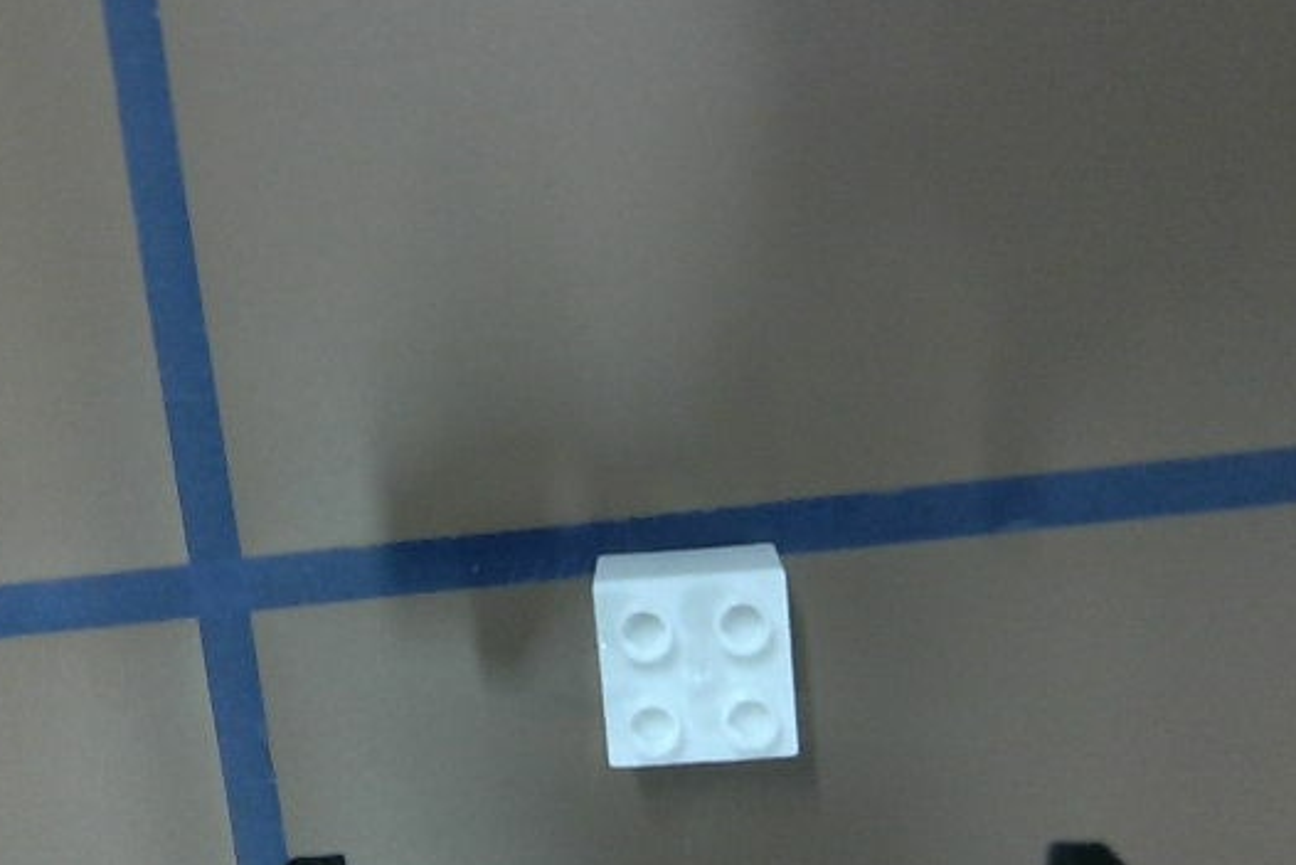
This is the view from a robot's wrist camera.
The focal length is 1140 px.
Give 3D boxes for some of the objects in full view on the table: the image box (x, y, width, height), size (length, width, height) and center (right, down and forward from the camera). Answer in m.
- white toy brick: [594, 545, 204, 224], [0.034, 0.031, 0.022], [0.008, 0.037, 0.197] m

